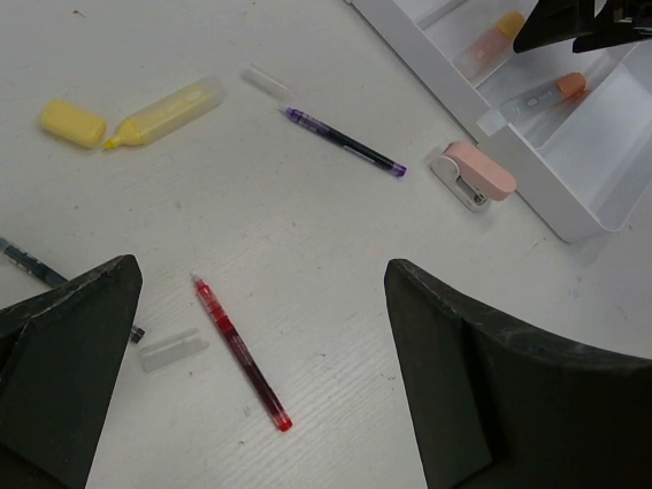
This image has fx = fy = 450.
Of the two, the small orange cap at (573, 85) and the purple pen at (297, 115), the farther is the small orange cap.
Between the yellow highlighter at (194, 100) and the purple pen at (297, 115), the distance is 3 inches.
Width-wise, the yellow highlighter at (194, 100) comes in at 1 inch.
In the real world, the longest dimension of the yellow highlighter at (194, 100) is about 4 inches.
Seen from the camera, the yellow highlighter at (194, 100) lies at a depth of 14 inches.
The distance between the camera and the red pen at (268, 397) comes out to 12 inches.
